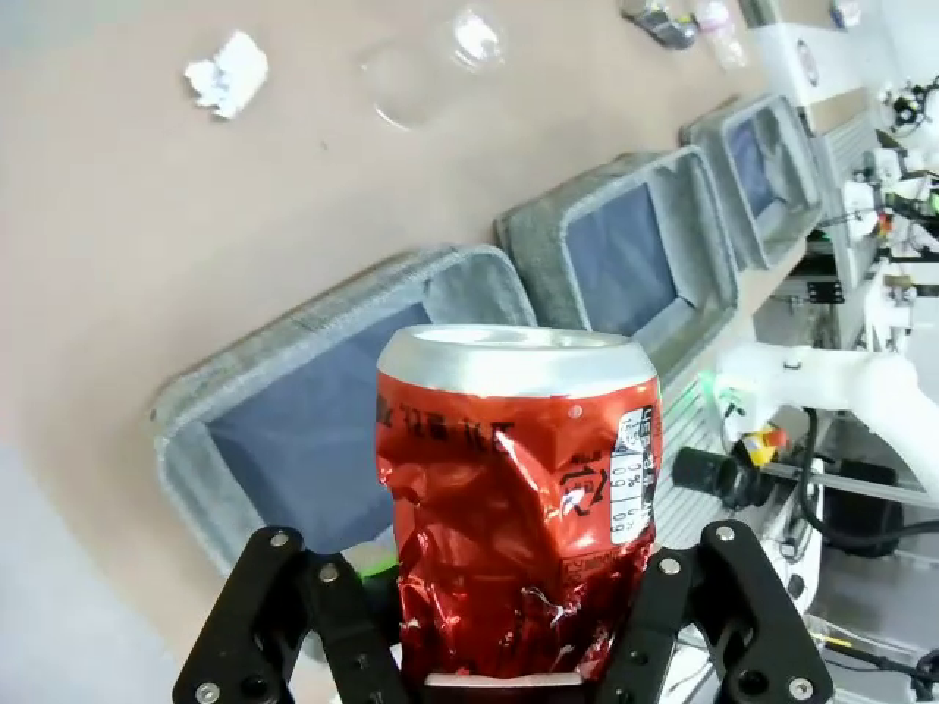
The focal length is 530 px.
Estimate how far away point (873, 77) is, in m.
2.104
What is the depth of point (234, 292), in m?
0.360
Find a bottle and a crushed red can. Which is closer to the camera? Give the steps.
Bottle: at (735, 57), depth ≈ 69.1 cm
Crushed red can: at (520, 439), depth ≈ 9.4 cm
Compare the depths: 9.4 < 69.1
Closer to the camera: crushed red can
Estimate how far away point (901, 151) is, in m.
1.769
